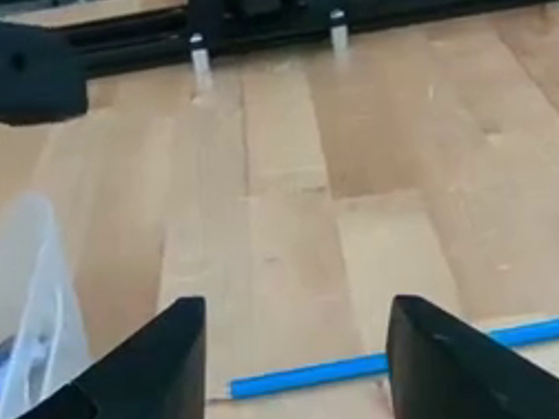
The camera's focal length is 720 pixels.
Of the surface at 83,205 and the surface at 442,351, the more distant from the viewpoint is the surface at 83,205.
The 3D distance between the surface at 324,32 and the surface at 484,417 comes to forty-nine centimetres.
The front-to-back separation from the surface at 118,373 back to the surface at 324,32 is forty-six centimetres.
